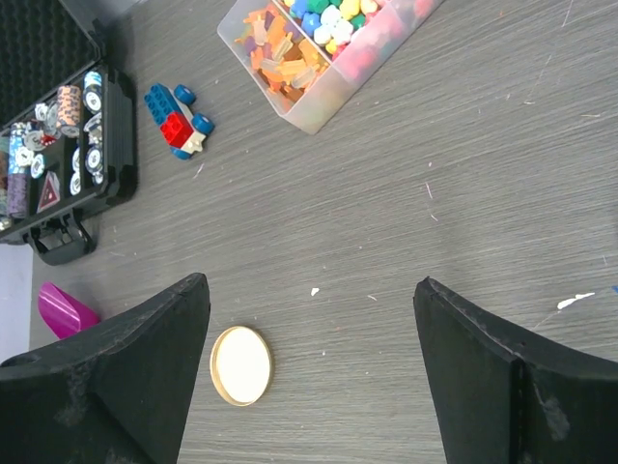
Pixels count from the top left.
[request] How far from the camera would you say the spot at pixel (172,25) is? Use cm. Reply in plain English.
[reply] 63.7 cm from the camera.
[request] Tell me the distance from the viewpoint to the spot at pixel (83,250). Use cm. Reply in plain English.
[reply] The camera is 65.1 cm from the spot at pixel (83,250).
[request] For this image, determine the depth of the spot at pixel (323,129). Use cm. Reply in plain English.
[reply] 46.0 cm or so.
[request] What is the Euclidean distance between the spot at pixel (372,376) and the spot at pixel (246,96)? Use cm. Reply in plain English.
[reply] My estimate is 36.5 cm.
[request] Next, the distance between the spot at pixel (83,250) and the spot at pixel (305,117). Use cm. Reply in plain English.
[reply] Just about 43.4 cm.
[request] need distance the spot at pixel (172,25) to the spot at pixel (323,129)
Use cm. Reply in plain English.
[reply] It's about 34.7 cm.
